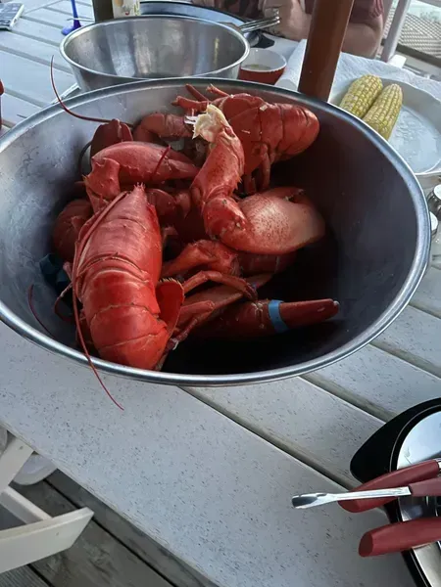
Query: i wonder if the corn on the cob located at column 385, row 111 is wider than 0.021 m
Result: Yes.
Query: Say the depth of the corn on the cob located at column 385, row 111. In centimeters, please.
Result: 125.3
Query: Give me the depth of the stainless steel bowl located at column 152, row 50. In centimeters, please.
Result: 129.3
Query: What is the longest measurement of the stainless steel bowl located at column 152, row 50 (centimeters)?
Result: 31.0
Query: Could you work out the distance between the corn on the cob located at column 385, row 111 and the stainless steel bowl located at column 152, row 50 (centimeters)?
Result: 40.5
